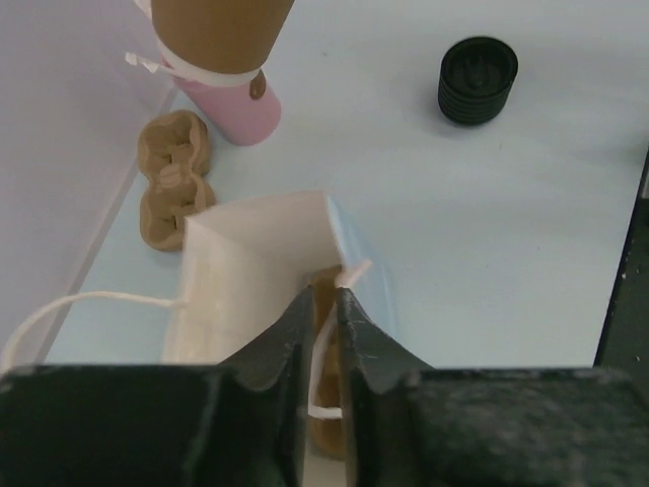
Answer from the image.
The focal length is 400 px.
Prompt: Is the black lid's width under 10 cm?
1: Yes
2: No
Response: 1

